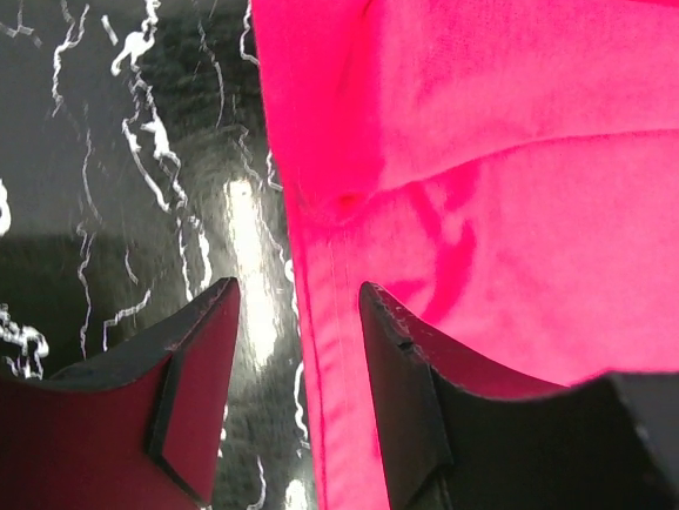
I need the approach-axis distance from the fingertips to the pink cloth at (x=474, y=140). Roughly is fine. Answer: 6 centimetres.
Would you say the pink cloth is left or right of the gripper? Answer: Right.
